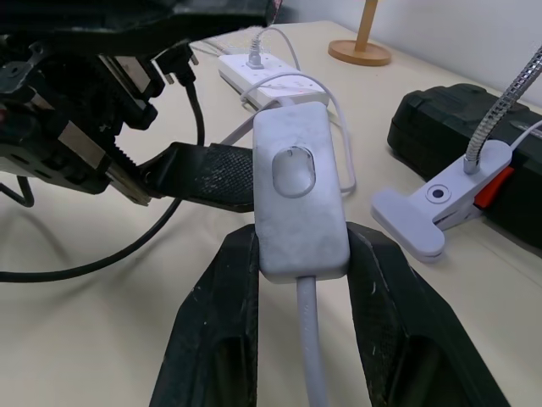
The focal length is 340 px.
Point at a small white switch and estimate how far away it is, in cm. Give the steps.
Position in the image: (298, 191)
Edge pixels: (291, 147), (296, 198)
Span in pixels = sqrt((296 - 291)**2 + (198 - 147)**2) = 51 px
True span ~ 1.5 cm
Distance = focal length * true span / span in pixels = 340 * 1.5 / 51 = 10.0 cm
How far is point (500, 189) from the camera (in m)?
0.29
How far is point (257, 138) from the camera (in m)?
0.10
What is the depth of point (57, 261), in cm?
22.8
